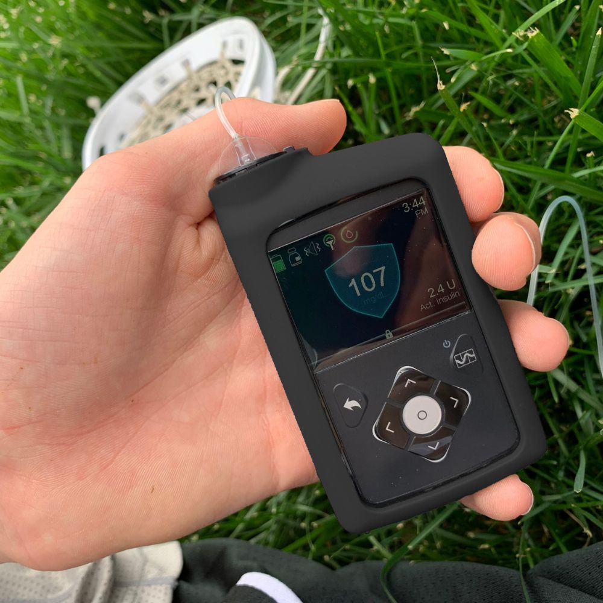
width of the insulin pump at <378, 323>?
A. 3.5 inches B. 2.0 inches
B.
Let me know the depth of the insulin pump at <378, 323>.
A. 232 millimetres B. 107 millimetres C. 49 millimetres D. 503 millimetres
A.
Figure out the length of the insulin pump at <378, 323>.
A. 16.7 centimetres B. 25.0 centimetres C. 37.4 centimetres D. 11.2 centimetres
D.
